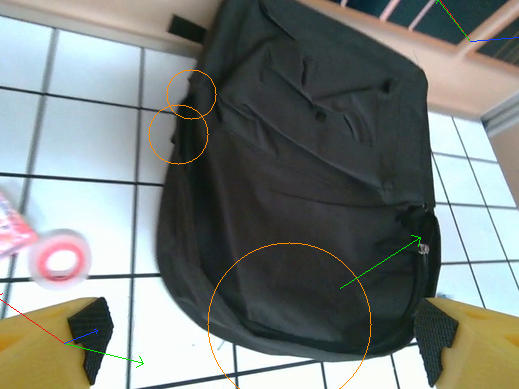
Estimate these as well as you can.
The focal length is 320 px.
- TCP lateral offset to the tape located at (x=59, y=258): 18.6 centimetres left
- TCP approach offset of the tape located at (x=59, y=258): 16.8 centimetres
